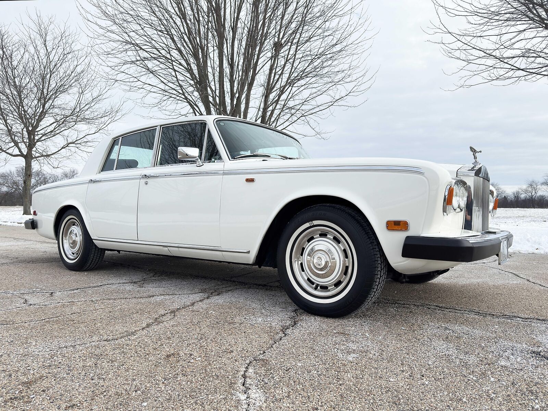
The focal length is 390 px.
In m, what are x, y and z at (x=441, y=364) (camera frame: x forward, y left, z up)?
(2.04, -0.88, -0.83)

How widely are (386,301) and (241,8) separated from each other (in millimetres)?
8697

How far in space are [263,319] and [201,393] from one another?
1.09m

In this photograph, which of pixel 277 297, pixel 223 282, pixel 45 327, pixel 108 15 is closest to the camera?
pixel 45 327

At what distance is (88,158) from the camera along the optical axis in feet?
16.1

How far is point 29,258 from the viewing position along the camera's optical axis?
228 inches

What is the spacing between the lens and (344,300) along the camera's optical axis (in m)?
2.70

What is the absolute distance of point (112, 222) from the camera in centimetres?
429

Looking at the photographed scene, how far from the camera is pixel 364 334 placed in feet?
8.16

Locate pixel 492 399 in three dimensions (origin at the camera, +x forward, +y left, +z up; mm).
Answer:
(1679, -940, -839)

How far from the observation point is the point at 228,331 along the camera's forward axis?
8.27 feet

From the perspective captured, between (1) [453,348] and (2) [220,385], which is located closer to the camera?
(2) [220,385]

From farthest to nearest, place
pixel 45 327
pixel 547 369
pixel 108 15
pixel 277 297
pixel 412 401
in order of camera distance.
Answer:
pixel 108 15 > pixel 277 297 > pixel 45 327 > pixel 547 369 > pixel 412 401

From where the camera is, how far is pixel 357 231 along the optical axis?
2.65 m

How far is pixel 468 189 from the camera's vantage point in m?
2.87

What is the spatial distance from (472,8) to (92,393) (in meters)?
10.9

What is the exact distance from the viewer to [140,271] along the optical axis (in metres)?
4.79

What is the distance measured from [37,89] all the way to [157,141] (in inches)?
757

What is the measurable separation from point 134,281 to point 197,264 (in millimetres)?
1181

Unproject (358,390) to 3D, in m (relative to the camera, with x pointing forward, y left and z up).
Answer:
(1.76, -0.38, -0.84)

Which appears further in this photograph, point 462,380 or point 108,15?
point 108,15

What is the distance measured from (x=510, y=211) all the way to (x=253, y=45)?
71.9ft

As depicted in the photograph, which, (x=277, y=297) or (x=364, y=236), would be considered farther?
(x=277, y=297)
